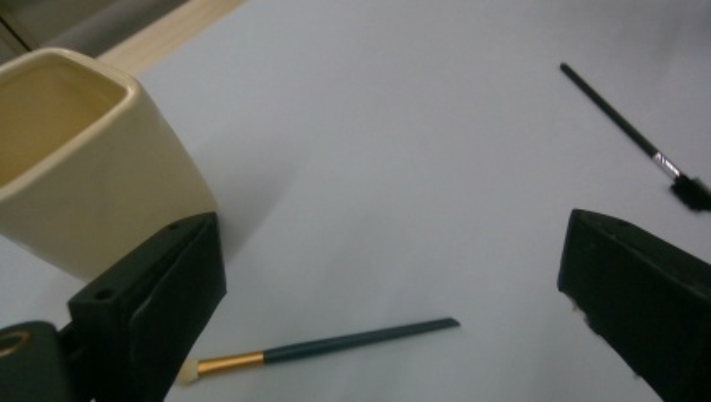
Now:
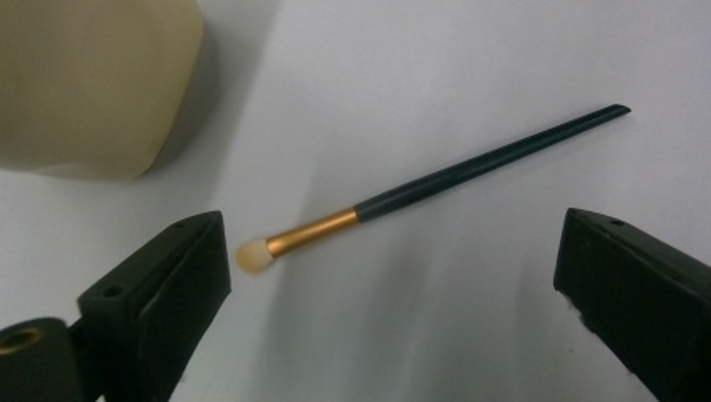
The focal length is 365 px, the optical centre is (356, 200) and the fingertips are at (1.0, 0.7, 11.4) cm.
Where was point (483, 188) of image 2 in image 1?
[360, 357]
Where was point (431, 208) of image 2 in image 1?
[325, 362]
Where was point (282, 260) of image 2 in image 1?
[205, 379]
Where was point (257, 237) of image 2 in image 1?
[194, 358]
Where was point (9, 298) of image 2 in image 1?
out of view
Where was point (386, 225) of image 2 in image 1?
[285, 369]
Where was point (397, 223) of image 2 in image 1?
[294, 369]
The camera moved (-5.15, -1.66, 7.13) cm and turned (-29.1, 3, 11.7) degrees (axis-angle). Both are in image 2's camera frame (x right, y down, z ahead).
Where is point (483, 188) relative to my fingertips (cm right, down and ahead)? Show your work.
In image 1: (360, 357)
Lens distortion: small
Without the rotation = (360, 357) rotated by (29.1, -3, -11.7) degrees = (352, 162)
Disparity in x = 352 - 483 = -131 px
Pixels from centre = 352 - 356 = -4 px
Depth = (focal length × move right - pixels from centre × move ahead) / disparity = (365 × (-5.15) - (-4) × 7.13) / (-131) = (-1879.75 - (-28.52)) / (-131) = -1851.23 / (-131) = 14.1 cm
Right of the camera = (x - centre x) × depth / focal length = (483 - 356) × 14.1 / 365 = 4.9 cm
Down from the camera = (y - centre y) × depth / focal length = (188 - 200) × 14.1 / 365 = -0.5 cm
From the fingertips = (right, down, depth) - fingertips = (4.9, -0.5, 14.1) - (1.0, 0.7, 11.4) = (3.9, -1.2, 2.7) cm
Between the fingers? no
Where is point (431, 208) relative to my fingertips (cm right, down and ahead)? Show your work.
In image 1: (325, 362)
Lens distortion: small
Without the rotation = (325, 362) rotated by (29.1, -3, -11.7) degrees = (321, 173)
Disparity in x = 321 - 431 = -110 px
Pixels from centre = 321 - 356 = -35 px
Depth = (focal length × move right - pixels from centre × move ahead) / disparity = (365 × (-5.15) - (-35) × 7.13) / (-110) = (-1879.75 - (-249.55)) / (-110) = -1630.2 / (-110) = 14.8 cm
Right of the camera = (x - centre x) × depth / focal length = (431 - 356) × 14.8 / 365 = 3.0 cm
Down from the camera = (y - centre y) × depth / focal length = (208 - 200) × 14.8 / 365 = 0.3 cm
From the fingertips = (right, down, depth) - fingertips = (3.0, 0.3, 14.8) - (1.0, 0.7, 11.4) = (2.0, -0.4, 3.4) cm
Between the fingers? no
